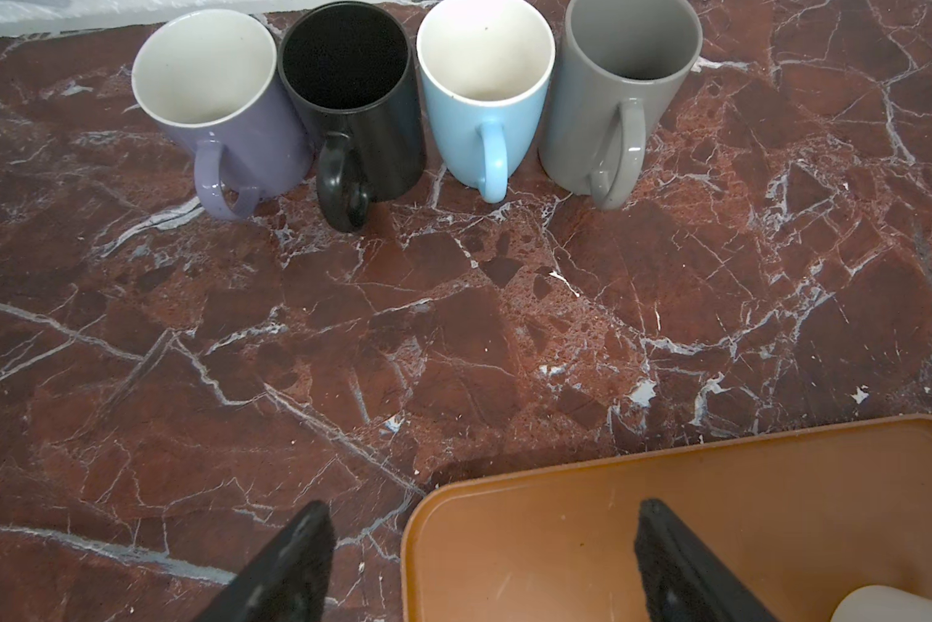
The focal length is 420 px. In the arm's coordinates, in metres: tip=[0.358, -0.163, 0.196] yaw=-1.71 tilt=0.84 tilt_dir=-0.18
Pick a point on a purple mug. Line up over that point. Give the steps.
Purple mug: pixel (209, 91)
Going straight down, the gripper lands at: (468, 487)
Error right in the picture: about -0.186 m
Error up in the picture: about 0.245 m
Picture right, in the arm's axes = (cos(yaw), sin(yaw)) = (cos(-1.71), sin(-1.71)) = (-0.139, -0.990)
Picture up, in the arm's axes = (-sin(yaw), cos(yaw)) = (0.990, -0.139)
Move = error right * picture right + error up * picture up = -0.186 * (-0.139, -0.990) + 0.245 * (0.990, -0.139) = (0.268, 0.150) m
New position = tip + move = (0.358, -0.163) + (0.268, 0.150) = (0.626, -0.013) m
Distance to move = sqrt(0.268^2 + 0.150^2) = 0.307 m
Lined up before the move (within 0.02 m)? 0.307 >= 0.02, so no
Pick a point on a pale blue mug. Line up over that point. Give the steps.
Pale blue mug: pixel (484, 36)
Going straight down, the gripper lands at: (468, 487)
Error right in the picture: about 0.008 m
Error up in the picture: about 0.260 m
Picture right, in the arm's axes = (cos(yaw), sin(yaw)) = (cos(-1.71), sin(-1.71)) = (-0.139, -0.990)
Picture up, in the arm's axes = (-sin(yaw), cos(yaw)) = (0.990, -0.139)
Move = error right * picture right + error up * picture up = 0.008 * (-0.139, -0.990) + 0.260 * (0.990, -0.139) = (0.256, -0.044) m
New position = tip + move = (0.358, -0.163) + (0.256, -0.044) = (0.614, -0.207) m
Distance to move = sqrt(0.256^2 + (-0.044)^2) = 0.260 m
Lined up before the move (within 0.02 m)? 0.260 >= 0.02, so no
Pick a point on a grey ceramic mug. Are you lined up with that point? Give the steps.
Grey ceramic mug: pixel (629, 52)
Going straight down, the gripper lands at: (468, 487)
Error right in the picture: about 0.106 m
Error up in the picture: about 0.253 m
Picture right, in the arm's axes = (cos(yaw), sin(yaw)) = (cos(-1.71), sin(-1.71)) = (-0.139, -0.990)
Picture up, in the arm's axes = (-sin(yaw), cos(yaw)) = (0.990, -0.139)
Move = error right * picture right + error up * picture up = 0.106 * (-0.139, -0.990) + 0.253 * (0.990, -0.139) = (0.236, -0.140) m
New position = tip + move = (0.358, -0.163) + (0.236, -0.140) = (0.594, -0.303) m
Distance to move = sqrt(0.236^2 + (-0.140)^2) = 0.274 m
Lined up (within 0.02 m)? 0.274 >= 0.02, so no
